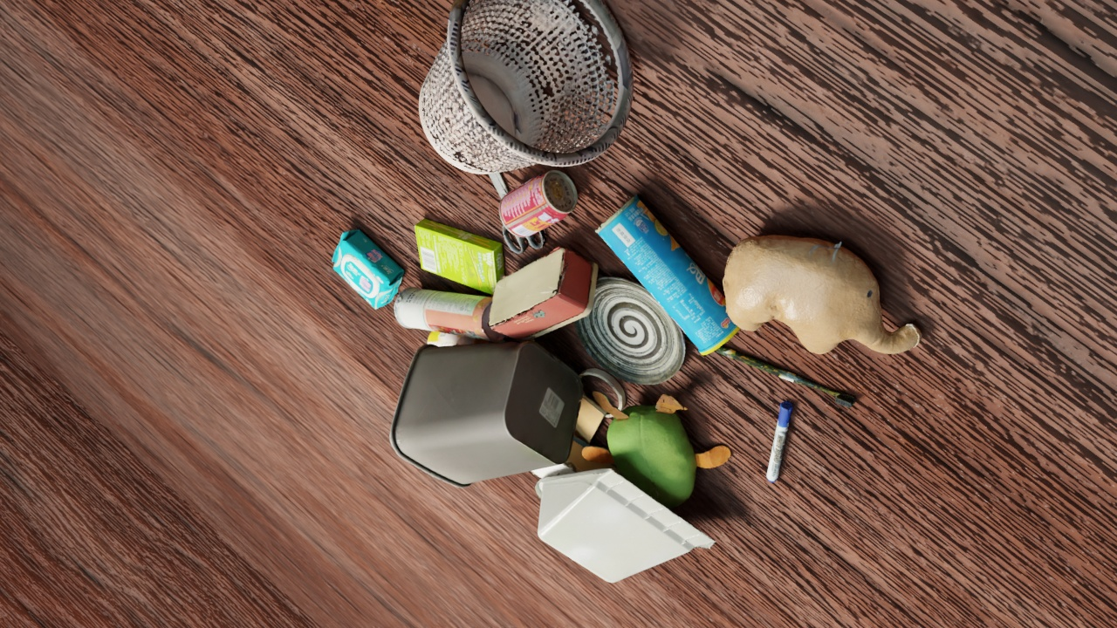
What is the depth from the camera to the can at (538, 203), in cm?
107.1
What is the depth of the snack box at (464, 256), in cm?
125.1
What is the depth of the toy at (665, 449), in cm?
119.5
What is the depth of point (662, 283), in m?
0.973
